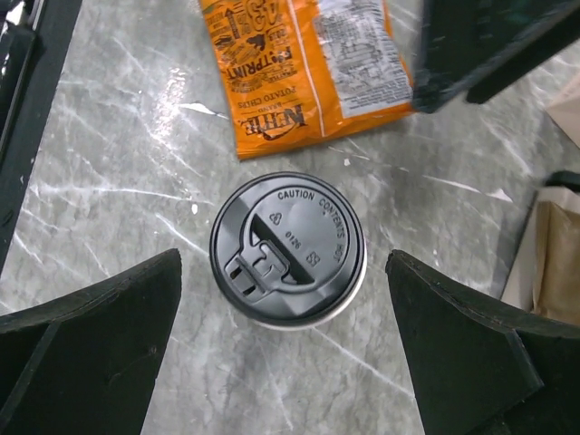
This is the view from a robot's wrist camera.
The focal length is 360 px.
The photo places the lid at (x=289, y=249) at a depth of 198 mm.
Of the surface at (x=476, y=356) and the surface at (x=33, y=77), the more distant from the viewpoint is the surface at (x=33, y=77).
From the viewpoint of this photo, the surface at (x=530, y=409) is 62 mm away.
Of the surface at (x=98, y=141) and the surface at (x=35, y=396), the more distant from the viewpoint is the surface at (x=98, y=141).
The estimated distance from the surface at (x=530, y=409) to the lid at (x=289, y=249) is 144 mm.
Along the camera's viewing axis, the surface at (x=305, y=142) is 312 mm out.
